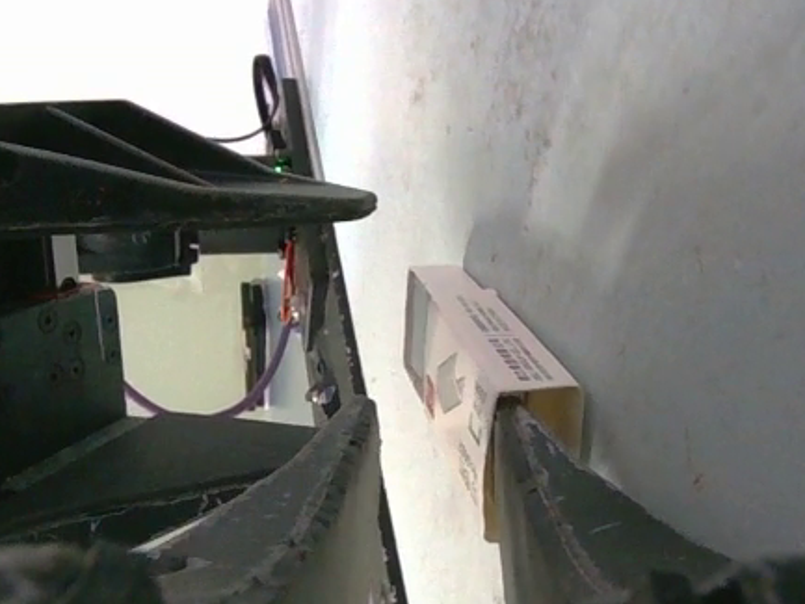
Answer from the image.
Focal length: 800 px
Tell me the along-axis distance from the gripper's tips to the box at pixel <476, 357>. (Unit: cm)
~1.0cm
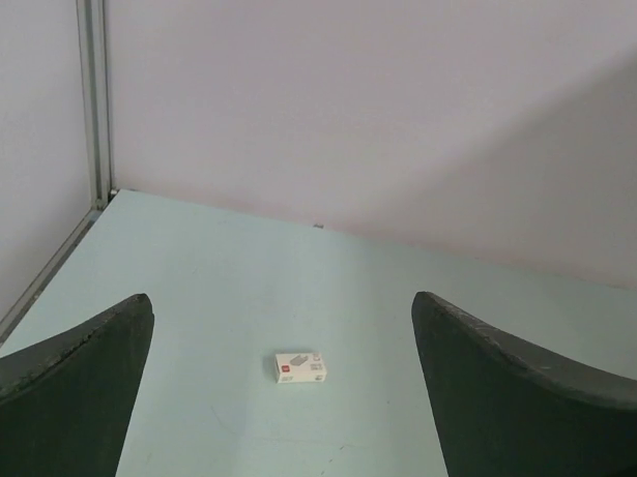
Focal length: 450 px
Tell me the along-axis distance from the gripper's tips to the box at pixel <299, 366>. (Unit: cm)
~13.5cm
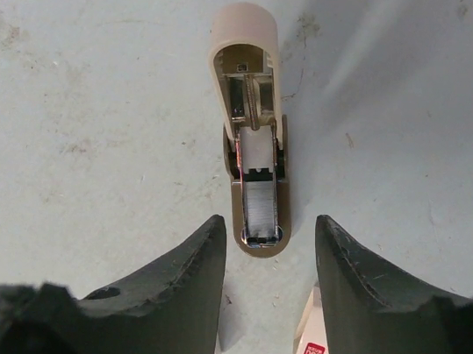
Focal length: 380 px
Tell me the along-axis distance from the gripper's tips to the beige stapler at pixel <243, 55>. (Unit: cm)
~2.2cm
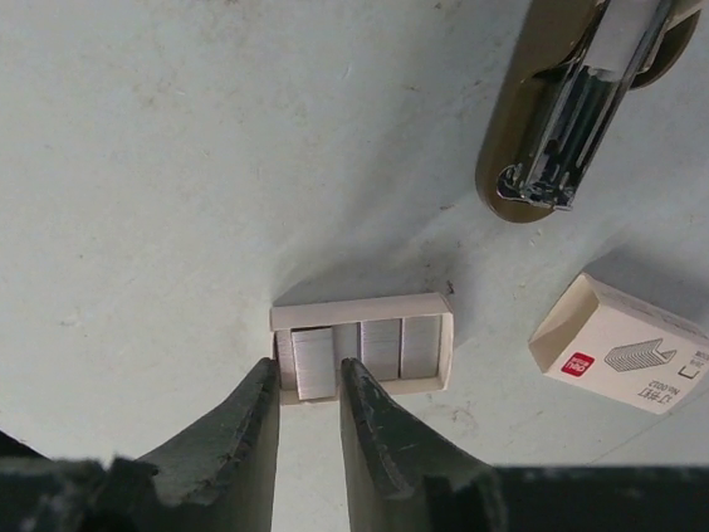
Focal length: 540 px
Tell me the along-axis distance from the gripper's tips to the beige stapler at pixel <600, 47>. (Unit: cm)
~4.2cm
